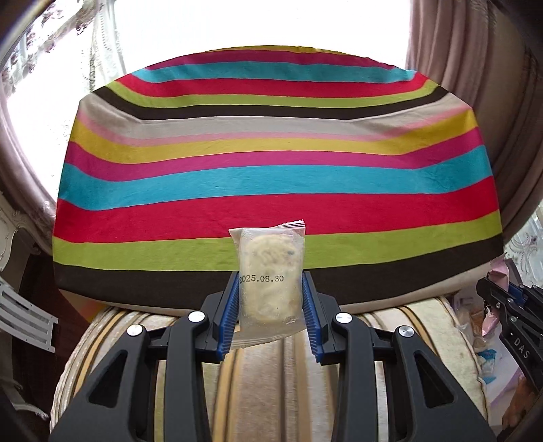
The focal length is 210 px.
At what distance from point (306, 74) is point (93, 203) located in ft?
1.97

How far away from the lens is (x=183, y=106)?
40.8 centimetres

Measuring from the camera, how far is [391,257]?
0.23 metres

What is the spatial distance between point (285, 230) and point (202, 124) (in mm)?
377

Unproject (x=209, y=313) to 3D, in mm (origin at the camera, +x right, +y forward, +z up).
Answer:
(-27, 82, -38)

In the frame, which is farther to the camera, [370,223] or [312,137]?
[312,137]

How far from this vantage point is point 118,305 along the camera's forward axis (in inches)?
7.62

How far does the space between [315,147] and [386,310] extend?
29.7cm

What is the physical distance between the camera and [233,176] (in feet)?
1.02

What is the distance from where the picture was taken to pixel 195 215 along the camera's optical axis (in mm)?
268

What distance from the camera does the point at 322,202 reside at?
11.03 inches

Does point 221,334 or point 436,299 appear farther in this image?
point 436,299

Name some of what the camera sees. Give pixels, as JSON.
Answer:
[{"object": "window", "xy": [265, 24]}]

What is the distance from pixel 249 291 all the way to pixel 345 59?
0.67 meters

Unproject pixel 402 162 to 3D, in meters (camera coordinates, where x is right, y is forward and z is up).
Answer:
(0.258, 0.345, 0.126)

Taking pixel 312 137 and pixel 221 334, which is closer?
pixel 221 334

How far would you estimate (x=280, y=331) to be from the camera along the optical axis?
10.7cm

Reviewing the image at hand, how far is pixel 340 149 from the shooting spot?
0.36 meters
